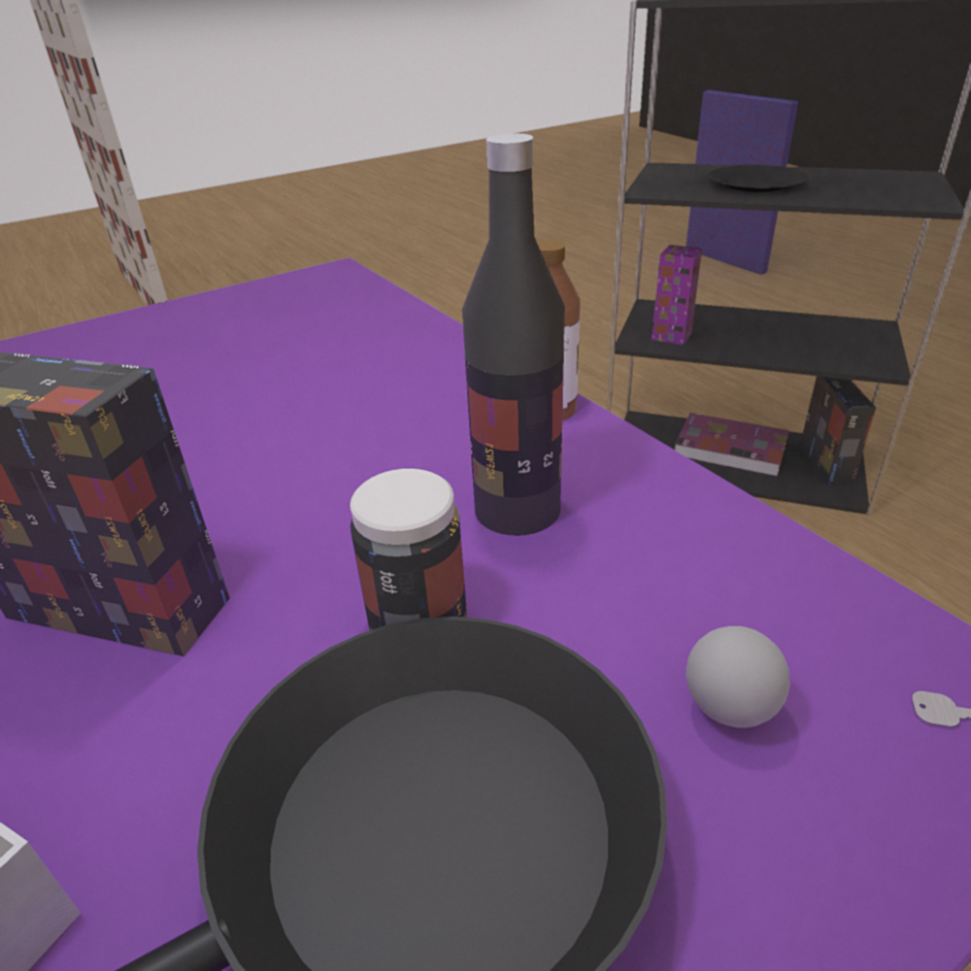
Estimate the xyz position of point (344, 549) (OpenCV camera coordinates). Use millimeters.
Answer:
(-118, 53, 619)

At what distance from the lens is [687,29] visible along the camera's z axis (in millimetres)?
4592

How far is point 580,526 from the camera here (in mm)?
630

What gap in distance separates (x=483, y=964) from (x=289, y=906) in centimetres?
10.4

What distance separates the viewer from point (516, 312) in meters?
0.51

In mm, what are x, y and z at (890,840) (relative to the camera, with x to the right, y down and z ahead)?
(219, 191, 400)

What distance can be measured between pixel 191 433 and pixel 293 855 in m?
0.50

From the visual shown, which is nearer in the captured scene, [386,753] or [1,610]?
[386,753]

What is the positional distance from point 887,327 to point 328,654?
158.7 centimetres

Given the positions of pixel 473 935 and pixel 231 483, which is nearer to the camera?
pixel 473 935

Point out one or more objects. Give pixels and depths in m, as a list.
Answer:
- ball [738, 677]: 0.429 m
- pan [429, 813]: 0.420 m

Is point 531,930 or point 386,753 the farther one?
point 386,753

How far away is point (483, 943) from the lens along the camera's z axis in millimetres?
363

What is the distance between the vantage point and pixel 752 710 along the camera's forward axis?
16.92 inches

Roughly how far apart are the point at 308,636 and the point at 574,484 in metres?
0.28

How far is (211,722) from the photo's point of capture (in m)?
0.48

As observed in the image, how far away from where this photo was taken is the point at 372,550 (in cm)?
46.9

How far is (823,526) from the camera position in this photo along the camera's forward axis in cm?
159.1
